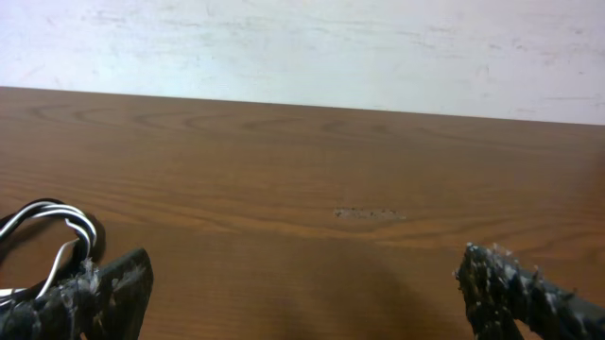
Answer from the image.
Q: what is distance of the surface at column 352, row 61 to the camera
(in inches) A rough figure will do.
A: approximately 22 in
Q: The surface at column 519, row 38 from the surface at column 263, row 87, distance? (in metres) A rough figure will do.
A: approximately 0.45 m
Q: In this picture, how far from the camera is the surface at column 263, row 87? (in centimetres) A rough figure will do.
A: approximately 59 cm
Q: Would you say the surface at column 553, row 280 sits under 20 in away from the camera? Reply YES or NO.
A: YES
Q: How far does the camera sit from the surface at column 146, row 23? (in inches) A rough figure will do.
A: approximately 22 in
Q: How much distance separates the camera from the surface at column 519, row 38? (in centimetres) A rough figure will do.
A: approximately 50 cm
